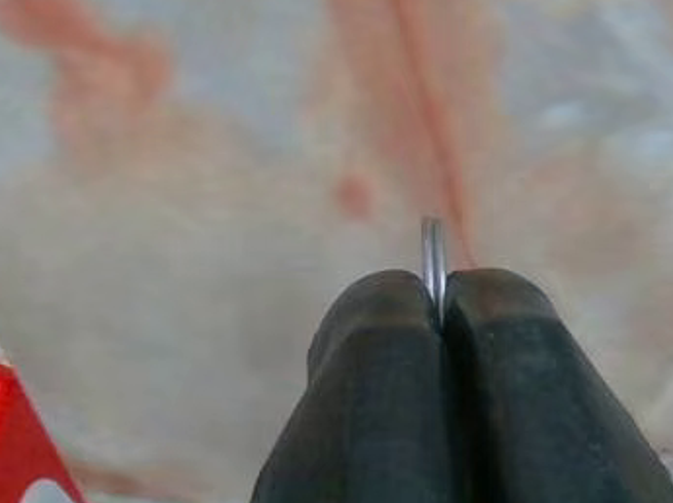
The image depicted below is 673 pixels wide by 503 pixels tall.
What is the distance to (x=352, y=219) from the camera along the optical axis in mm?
209

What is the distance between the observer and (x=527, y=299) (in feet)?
0.265

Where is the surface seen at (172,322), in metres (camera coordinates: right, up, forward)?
(-0.046, -0.021, 0.224)

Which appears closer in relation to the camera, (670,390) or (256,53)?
(256,53)

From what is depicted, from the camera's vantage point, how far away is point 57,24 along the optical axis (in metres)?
0.178

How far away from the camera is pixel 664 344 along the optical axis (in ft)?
0.800

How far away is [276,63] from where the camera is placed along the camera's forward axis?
0.185 m

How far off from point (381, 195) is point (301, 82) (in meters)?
0.036

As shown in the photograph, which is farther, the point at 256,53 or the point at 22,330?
the point at 22,330

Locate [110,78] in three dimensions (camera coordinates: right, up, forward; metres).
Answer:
(-0.051, 0.038, 0.185)

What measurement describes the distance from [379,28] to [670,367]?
150 mm

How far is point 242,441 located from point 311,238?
8.1cm

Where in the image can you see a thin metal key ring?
[434, 256]

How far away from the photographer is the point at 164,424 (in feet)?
0.810

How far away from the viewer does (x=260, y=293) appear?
221 mm

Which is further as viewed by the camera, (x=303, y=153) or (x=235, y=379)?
(x=235, y=379)

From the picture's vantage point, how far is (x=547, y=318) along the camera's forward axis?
0.247ft

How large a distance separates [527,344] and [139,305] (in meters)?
0.167
